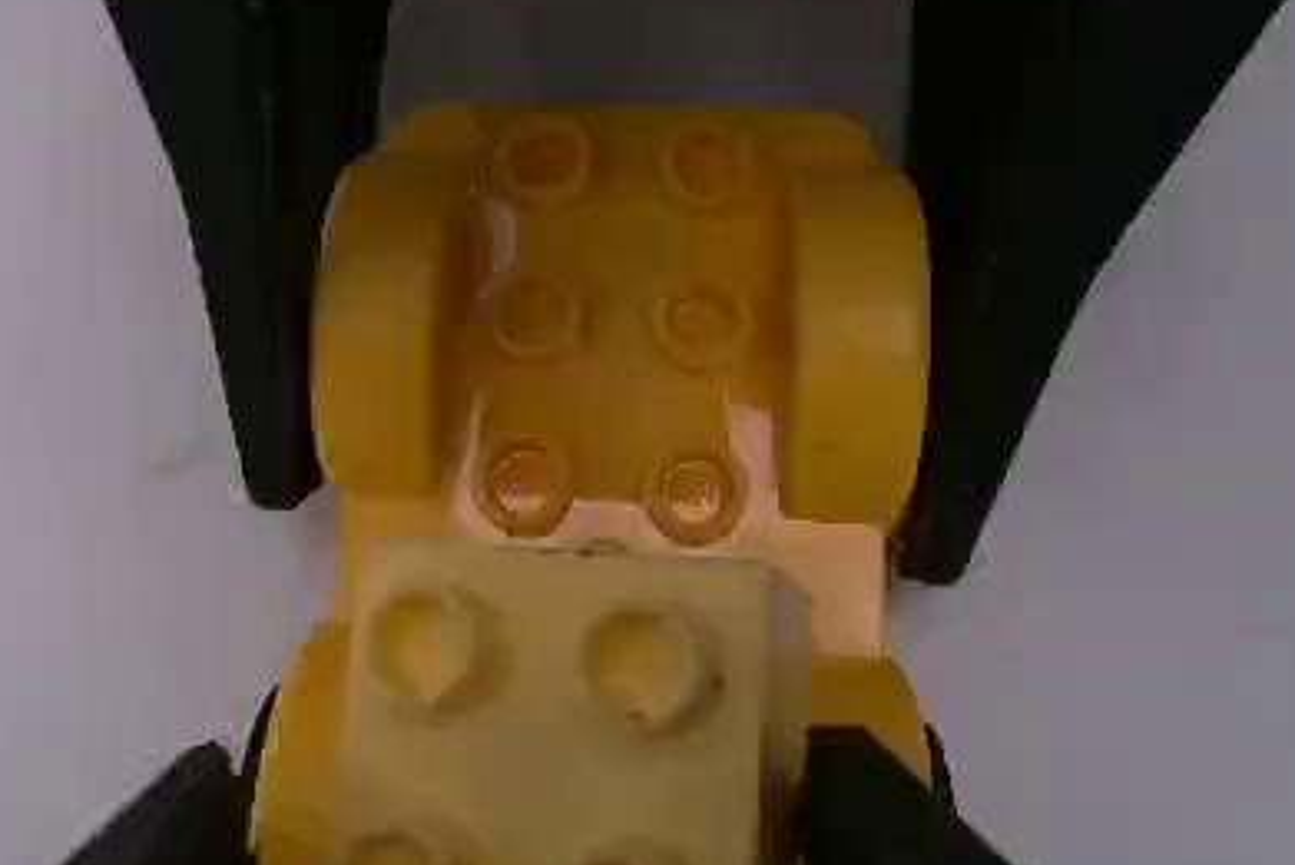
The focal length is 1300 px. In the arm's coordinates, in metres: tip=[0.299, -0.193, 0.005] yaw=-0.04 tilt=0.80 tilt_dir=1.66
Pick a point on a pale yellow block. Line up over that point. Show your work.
Pale yellow block: pixel (541, 840)
Where the gripper would land: (528, 806)
Offset right in the image: about 0.003 m
Offset up in the image: about -0.002 m
Image right, in the arm's axes = (cos(yaw), sin(yaw)) = (cos(-0.04), sin(-0.04)) = (0.999, -0.040)
Image up, in the arm's axes = (-sin(yaw), cos(yaw)) = (0.040, 0.999)
Move = offset right * image right + offset up * image up = 0.003 * (0.999, -0.040) + (-0.002) * (0.040, 0.999) = (0.003, -0.002) m
Target = tip + move = (0.299, -0.193) + (0.003, -0.002) = (0.302, -0.195) m
Length of the move = sqrt(0.003^2 + (-0.002)^2) = 0.004 m
Lined up before moving (within 0.02 m)? 0.004 < 0.02, so yes
